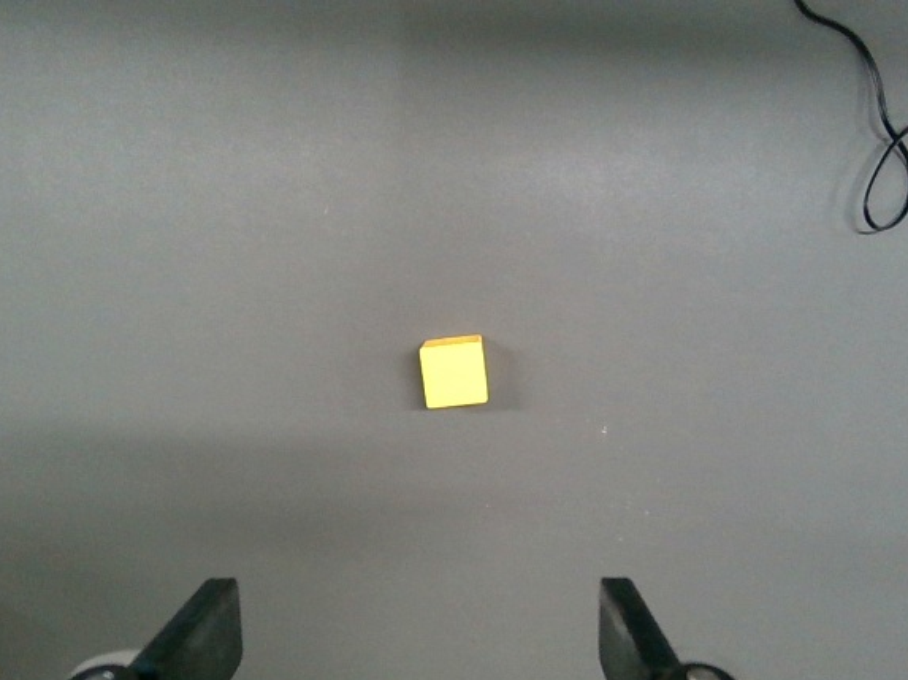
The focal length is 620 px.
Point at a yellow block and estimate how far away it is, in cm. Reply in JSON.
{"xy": [452, 363], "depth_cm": 49.5}
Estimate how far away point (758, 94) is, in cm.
49.3
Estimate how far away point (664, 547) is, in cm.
56.8
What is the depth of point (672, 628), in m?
0.583
